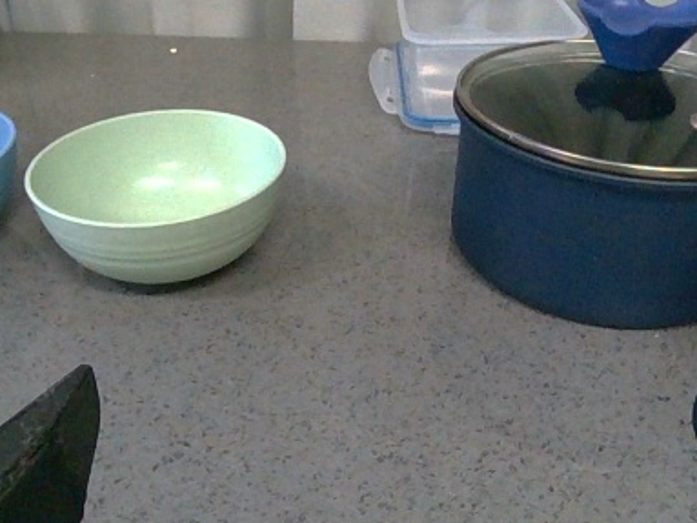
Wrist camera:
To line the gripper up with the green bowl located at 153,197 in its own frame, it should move 10.8 cm to the left and 12.9 cm down.
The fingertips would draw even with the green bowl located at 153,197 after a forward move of 29.8 cm.
